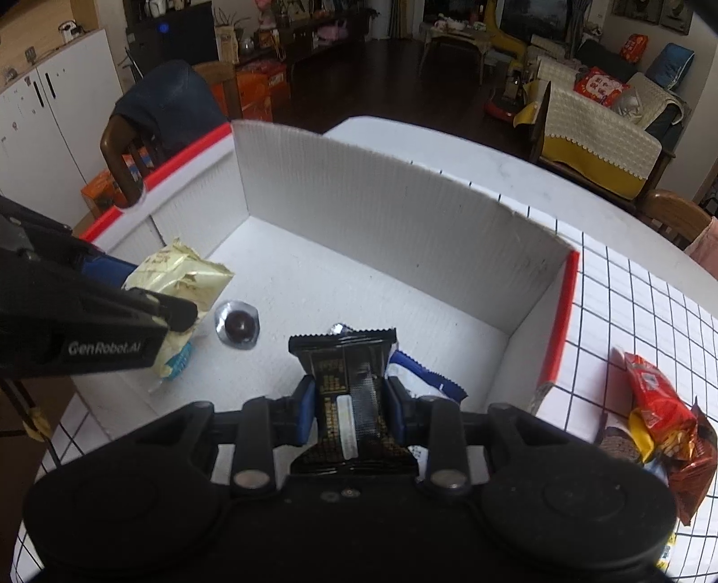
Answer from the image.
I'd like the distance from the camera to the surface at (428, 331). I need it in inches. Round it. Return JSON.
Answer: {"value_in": 10}
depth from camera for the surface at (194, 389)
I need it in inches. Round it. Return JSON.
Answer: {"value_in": 9}
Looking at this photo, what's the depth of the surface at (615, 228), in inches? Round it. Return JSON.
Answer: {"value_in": 13}
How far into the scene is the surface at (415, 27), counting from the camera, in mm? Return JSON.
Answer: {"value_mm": 3214}
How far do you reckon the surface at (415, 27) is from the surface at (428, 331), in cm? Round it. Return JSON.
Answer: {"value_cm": 481}
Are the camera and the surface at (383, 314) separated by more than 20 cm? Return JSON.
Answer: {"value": true}
